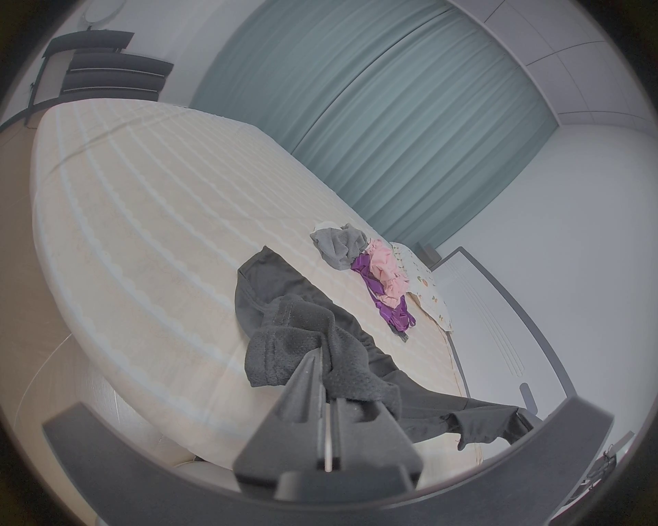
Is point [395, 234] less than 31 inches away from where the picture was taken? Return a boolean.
False

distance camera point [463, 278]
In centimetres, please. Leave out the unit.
108.7

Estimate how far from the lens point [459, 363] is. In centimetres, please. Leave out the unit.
71.6

